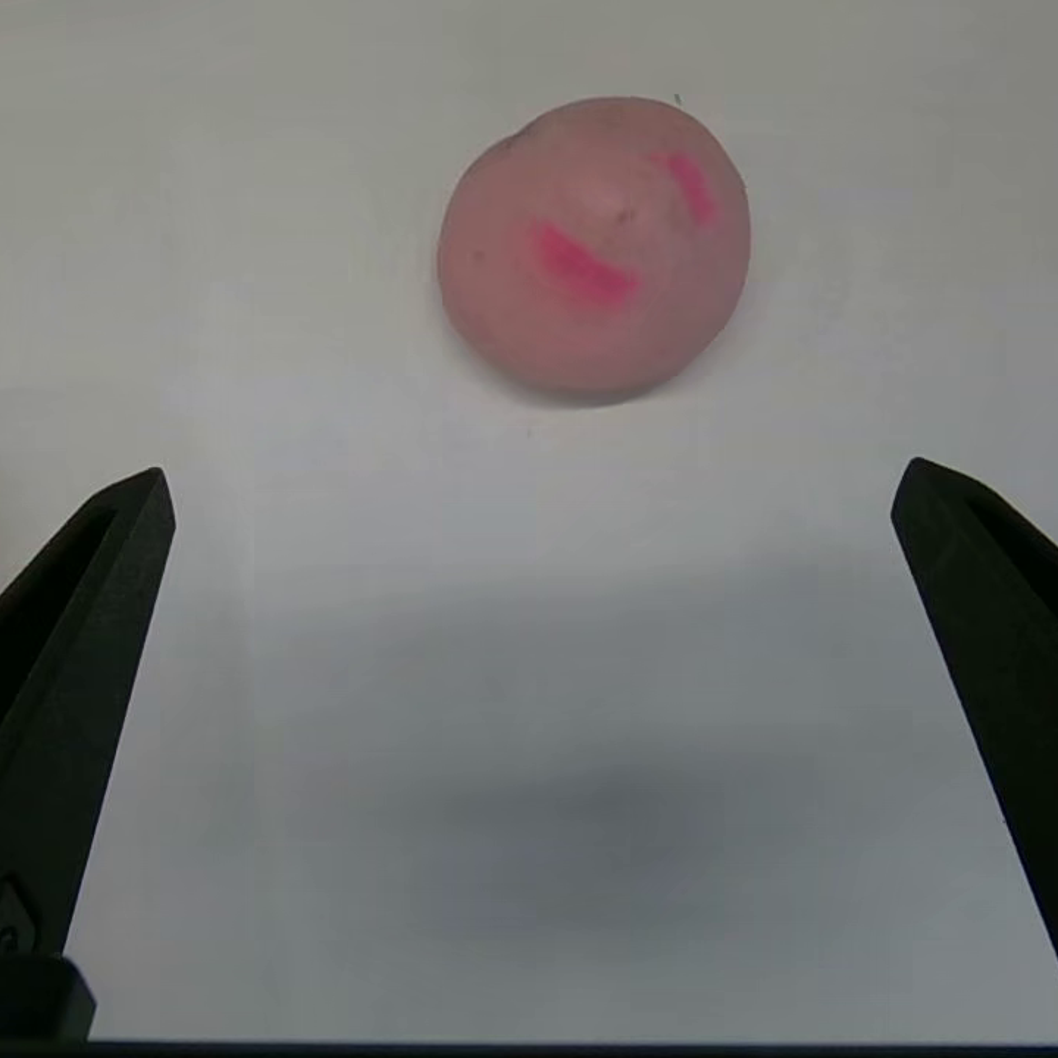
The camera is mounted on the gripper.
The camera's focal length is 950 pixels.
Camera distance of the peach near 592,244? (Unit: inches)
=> 7.4 inches
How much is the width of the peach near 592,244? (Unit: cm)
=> 6.9 centimeters
